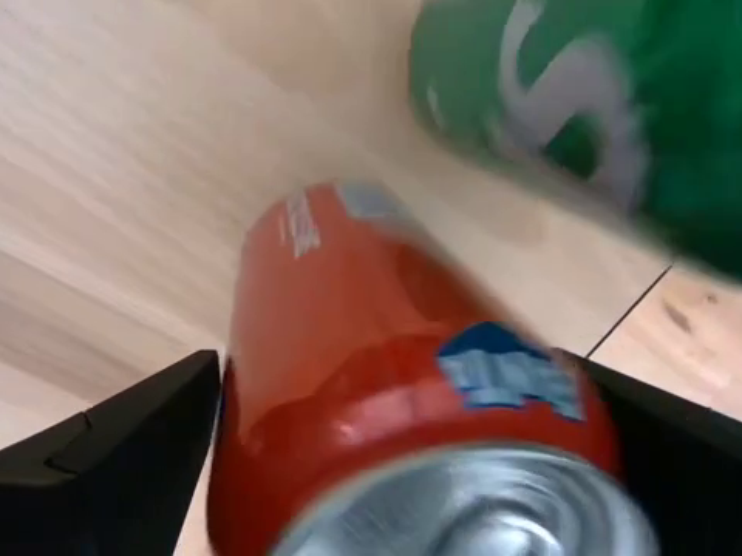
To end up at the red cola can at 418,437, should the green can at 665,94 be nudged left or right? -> left
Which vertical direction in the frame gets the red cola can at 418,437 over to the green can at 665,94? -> up
